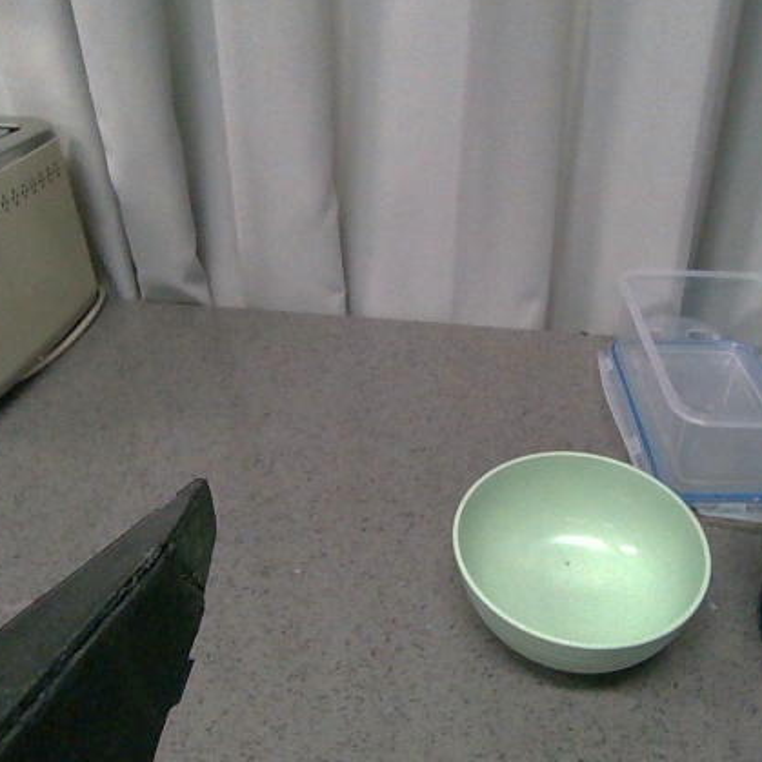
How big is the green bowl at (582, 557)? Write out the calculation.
Real size ≈ 13.3 cm
Edges: (492, 471), (665, 644)
Size in the image = sqrt((665 - 492)^2 + (644 - 471)^2) = 245 px
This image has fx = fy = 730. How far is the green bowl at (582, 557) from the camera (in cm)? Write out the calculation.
Depth = focal length * real size / size in the image = 730 * 13.3 / 245 = 39.6 cm
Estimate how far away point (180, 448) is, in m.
0.54
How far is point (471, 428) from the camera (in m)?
0.56
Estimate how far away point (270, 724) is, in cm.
35.4
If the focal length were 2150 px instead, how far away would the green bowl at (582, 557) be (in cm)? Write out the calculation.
Depth = focal length * real size / size in the image = 2150 * 13.3 / 245 = 116.7 cm
